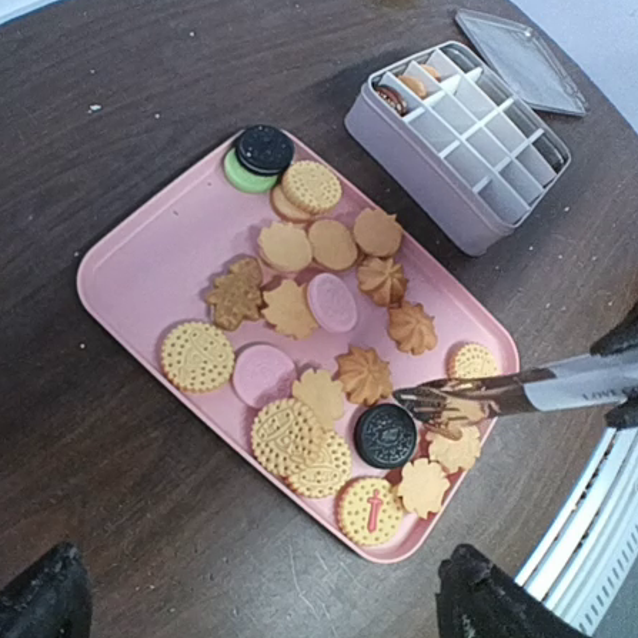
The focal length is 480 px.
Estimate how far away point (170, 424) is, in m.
0.303
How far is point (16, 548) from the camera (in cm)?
25.5
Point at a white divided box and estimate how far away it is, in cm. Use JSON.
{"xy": [473, 154], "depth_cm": 36.8}
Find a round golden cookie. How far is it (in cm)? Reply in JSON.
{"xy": [197, 354], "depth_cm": 30.8}
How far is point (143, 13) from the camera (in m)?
0.417
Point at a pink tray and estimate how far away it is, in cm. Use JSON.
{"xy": [147, 276], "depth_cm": 32.8}
